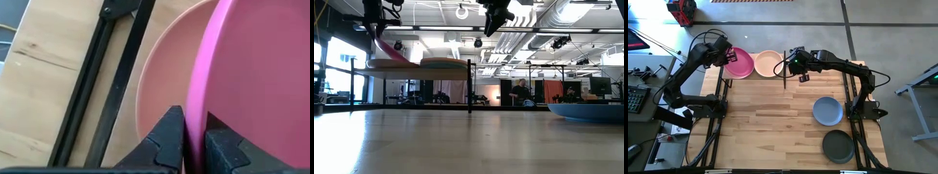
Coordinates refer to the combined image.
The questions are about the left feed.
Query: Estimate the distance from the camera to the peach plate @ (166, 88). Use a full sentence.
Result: The peach plate @ (166, 88) has a depth from the camera of 21.3 cm.
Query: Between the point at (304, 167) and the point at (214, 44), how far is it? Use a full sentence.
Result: The actual distance between the point at (214, 44) and the point at (304, 167) is close to 13.0 cm.
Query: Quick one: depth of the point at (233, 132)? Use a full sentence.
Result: The z-distance from the camera to the point at (233, 132) is 7.8 cm.
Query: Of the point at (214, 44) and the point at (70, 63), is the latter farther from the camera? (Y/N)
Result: Y
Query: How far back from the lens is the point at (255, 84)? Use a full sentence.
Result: Judging by eye, the point at (255, 84) is 13.9 cm from the camera.
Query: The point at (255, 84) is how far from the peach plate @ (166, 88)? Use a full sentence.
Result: The estimated distance from the point at (255, 84) to the peach plate @ (166, 88) is 8.7 cm.
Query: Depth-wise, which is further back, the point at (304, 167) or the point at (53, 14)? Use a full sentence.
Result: Comparing the point at (304, 167) with the point at (53, 14), the object at greater depth is the point at (53, 14).
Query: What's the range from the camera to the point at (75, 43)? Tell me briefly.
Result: The scene depth at the point at (75, 43) is 36.7 cm.
